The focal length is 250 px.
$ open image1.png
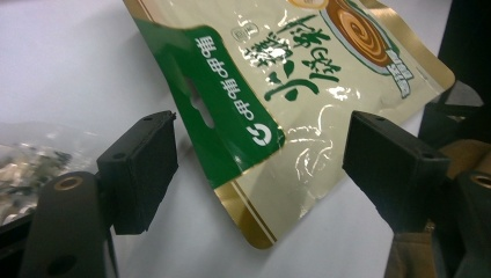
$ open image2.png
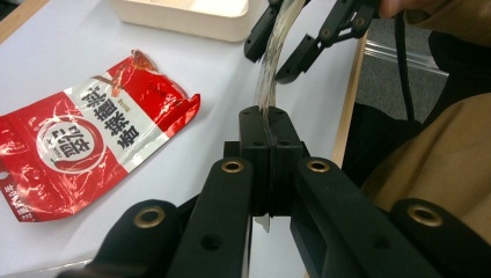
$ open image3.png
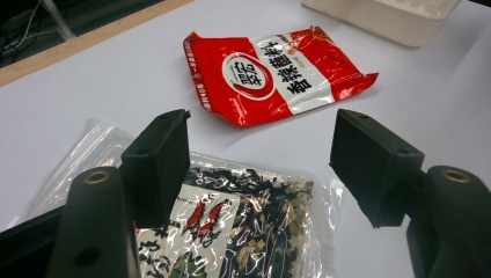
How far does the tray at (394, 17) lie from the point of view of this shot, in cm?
The depth is 35.1 cm.
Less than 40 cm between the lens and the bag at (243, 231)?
Yes
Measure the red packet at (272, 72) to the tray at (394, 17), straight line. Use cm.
~19.4 cm
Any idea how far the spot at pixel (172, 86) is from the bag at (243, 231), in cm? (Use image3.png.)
Around 21.2 cm, point to point.
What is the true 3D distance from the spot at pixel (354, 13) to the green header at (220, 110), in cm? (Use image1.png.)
11.9 cm
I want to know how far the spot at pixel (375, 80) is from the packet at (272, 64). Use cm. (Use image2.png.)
It comes to 122.1 cm.
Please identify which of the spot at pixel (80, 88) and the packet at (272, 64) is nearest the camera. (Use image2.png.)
The packet at (272, 64), by the look of it.
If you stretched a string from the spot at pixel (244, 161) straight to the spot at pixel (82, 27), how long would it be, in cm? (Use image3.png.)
Estimated: 181.5 cm.
